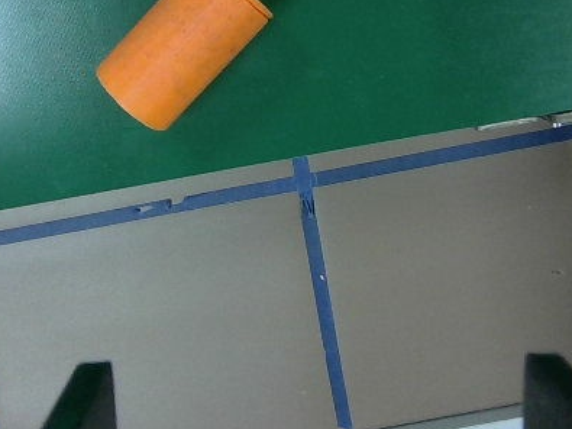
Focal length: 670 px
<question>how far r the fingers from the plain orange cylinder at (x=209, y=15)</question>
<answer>20.0 cm.</answer>
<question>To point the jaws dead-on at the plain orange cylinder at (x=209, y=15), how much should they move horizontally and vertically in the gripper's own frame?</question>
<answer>3.9 cm to the left / 9.4 cm up.</answer>
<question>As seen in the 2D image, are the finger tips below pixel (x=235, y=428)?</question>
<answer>No.</answer>
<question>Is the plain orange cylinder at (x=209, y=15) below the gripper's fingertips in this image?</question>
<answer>No.</answer>
